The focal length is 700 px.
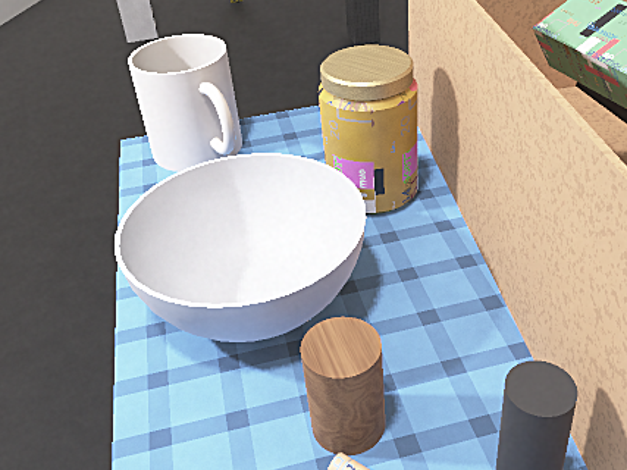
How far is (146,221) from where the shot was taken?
0.482 m

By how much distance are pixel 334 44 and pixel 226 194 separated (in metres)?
2.287

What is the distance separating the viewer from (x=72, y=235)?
1.851 m

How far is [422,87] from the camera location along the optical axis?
0.613 meters

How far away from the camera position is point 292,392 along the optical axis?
422 mm

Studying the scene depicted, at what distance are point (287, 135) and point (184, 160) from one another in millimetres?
103

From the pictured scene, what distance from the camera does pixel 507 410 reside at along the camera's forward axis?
321mm

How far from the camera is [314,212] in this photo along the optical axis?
1.664ft

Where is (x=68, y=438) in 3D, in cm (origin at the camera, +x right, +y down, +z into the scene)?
(-45.9, 38.1, 134.5)

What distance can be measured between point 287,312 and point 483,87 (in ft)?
0.621

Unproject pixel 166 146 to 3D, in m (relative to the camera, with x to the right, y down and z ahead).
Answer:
(-0.129, -0.078, 0.616)

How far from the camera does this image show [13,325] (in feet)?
5.260

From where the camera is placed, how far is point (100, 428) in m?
1.357

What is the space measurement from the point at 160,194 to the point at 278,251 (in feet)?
0.309

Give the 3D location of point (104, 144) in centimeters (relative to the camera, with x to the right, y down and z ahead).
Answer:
(-65.9, -28.7, 221.9)

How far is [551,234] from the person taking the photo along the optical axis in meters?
0.363
